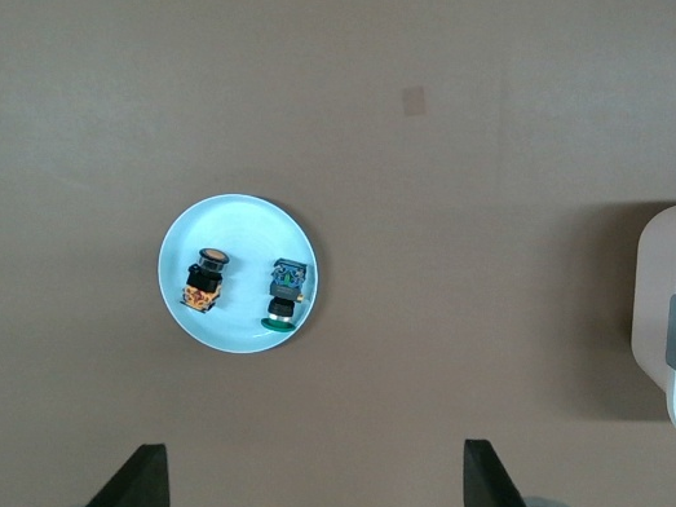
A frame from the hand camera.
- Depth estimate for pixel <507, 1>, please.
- 51.9 centimeters
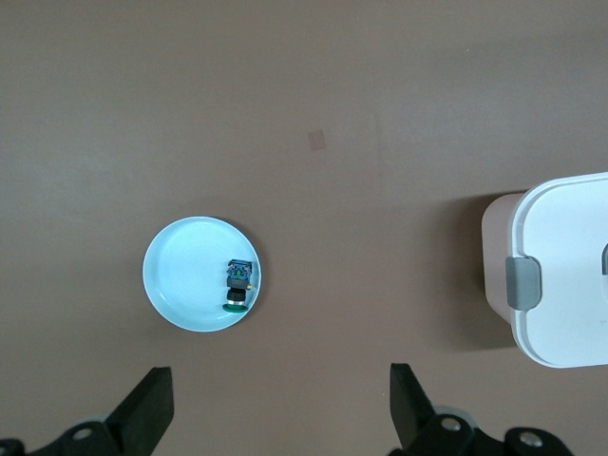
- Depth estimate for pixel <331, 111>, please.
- 56.6 centimeters
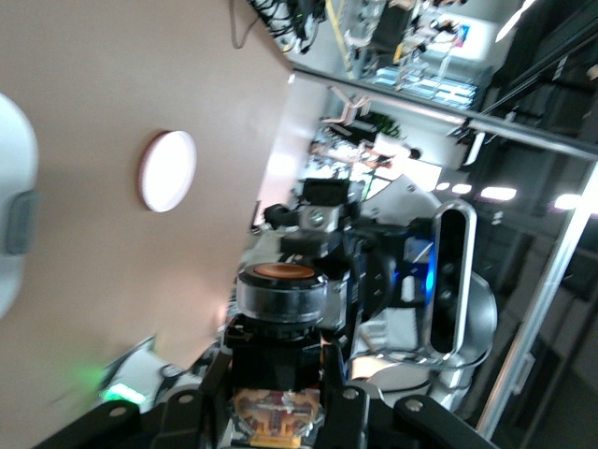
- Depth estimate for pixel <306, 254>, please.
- 21.8 centimeters
